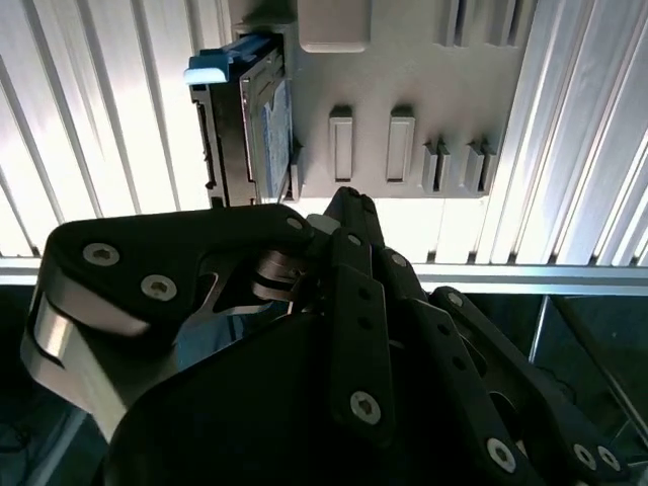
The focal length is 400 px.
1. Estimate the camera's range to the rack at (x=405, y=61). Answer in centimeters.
It's roughly 29.1 cm from the lens.
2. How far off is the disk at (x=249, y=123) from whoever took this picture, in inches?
The disk at (x=249, y=123) sits about 6.8 in away.
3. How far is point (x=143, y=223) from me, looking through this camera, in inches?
Roughly 3.5 in.
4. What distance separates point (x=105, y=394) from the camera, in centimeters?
6.9 cm.
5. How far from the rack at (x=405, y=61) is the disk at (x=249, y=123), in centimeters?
16.9 cm
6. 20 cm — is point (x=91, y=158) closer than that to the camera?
no
